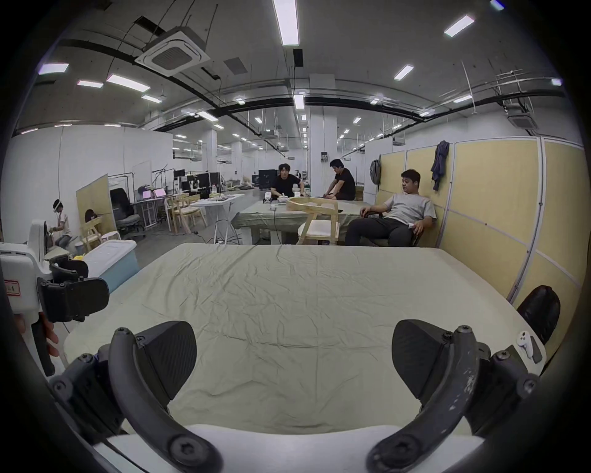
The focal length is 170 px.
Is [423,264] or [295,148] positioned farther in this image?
[295,148]

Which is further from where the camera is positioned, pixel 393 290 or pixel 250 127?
pixel 250 127

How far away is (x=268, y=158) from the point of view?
734.8cm

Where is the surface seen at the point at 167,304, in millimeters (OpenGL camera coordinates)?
(-516, -274, -547)

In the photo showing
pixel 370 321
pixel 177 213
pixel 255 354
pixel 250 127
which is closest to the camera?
pixel 255 354

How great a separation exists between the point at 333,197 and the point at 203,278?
8.808ft

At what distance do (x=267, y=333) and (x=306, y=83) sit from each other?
23.817 feet

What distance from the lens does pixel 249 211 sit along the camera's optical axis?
83.51 inches

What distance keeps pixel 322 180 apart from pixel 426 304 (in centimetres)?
622.5

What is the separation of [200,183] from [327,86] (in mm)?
5926

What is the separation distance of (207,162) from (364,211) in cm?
740.7

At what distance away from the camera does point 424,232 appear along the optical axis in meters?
1.611

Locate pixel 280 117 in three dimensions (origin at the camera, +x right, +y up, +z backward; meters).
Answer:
(-0.667, 5.215, -6.495)

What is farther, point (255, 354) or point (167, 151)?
point (167, 151)

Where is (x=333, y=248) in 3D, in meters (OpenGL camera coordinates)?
(0.235, -0.072, -1.079)

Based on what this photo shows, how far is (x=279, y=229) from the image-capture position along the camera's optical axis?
2067 millimetres

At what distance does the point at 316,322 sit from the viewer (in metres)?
0.523

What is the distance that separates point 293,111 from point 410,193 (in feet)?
22.011

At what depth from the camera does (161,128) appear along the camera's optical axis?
508.4 centimetres

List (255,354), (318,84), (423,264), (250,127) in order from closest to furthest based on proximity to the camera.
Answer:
(255,354) → (423,264) → (318,84) → (250,127)

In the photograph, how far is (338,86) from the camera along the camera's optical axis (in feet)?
15.025

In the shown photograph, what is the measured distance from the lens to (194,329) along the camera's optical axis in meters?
0.461

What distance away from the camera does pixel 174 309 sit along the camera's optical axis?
0.532 meters
